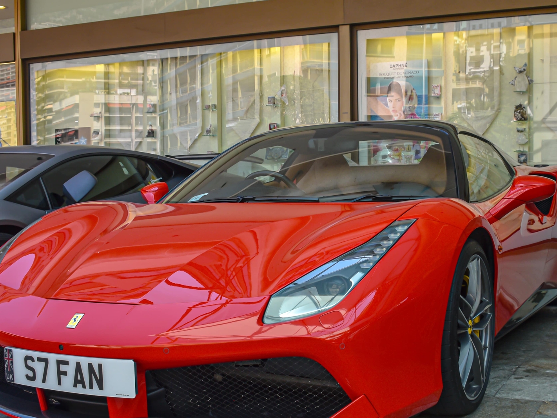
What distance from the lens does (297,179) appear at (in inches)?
124

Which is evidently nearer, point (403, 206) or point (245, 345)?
point (245, 345)

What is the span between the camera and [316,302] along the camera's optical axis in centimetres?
202

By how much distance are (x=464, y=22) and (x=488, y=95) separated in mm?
768

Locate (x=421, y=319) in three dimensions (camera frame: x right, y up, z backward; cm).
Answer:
(42, -32, -215)

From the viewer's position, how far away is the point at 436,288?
2217 millimetres

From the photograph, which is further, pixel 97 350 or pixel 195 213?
pixel 195 213

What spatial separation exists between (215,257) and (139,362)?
43 centimetres

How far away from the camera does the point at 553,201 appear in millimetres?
3811

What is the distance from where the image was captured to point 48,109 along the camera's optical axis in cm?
996

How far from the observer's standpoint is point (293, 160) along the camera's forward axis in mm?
3329

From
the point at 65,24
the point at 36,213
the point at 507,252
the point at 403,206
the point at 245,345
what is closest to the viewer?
the point at 245,345

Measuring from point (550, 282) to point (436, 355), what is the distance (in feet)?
6.02

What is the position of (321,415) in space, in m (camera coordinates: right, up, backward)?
(0.12, -0.56, -2.00)

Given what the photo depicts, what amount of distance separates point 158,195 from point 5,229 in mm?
891

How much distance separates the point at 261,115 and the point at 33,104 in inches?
129

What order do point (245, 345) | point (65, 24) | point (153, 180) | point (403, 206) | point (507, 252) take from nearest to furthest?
1. point (245, 345)
2. point (403, 206)
3. point (507, 252)
4. point (153, 180)
5. point (65, 24)

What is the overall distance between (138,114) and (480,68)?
4191 mm

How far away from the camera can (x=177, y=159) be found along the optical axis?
17.7 ft

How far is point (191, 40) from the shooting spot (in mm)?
8758

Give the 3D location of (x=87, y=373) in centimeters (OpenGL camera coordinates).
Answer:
(-51, -45, -205)

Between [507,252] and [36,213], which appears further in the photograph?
[36,213]

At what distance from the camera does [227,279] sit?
2.17 metres
